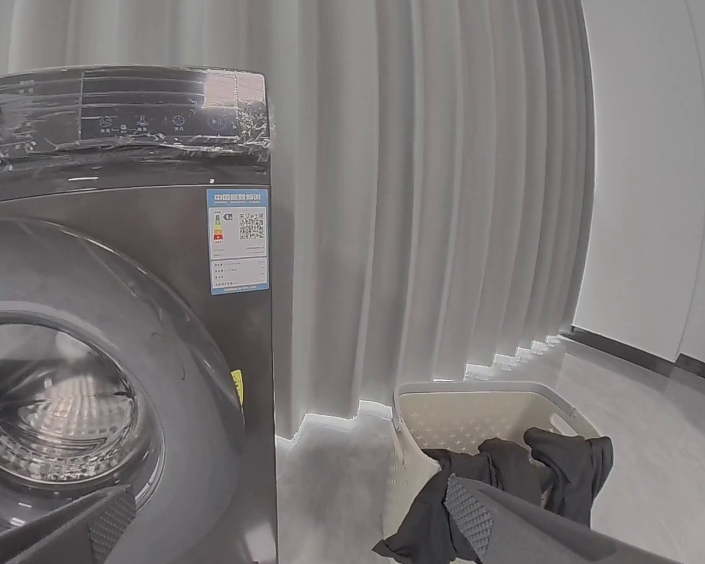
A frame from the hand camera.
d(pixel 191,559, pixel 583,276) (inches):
97.5
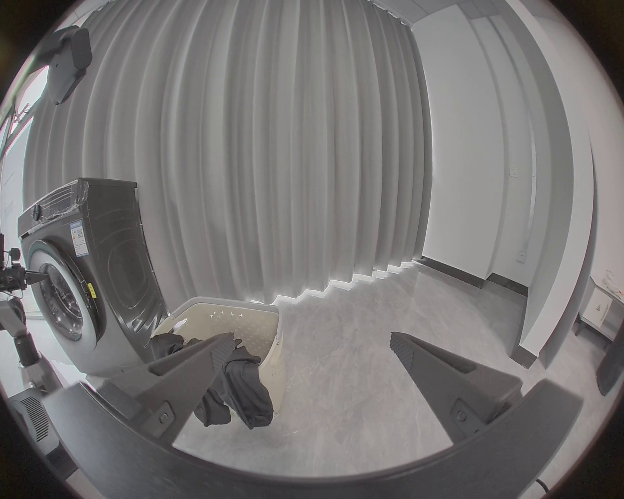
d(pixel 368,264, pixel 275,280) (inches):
30.3
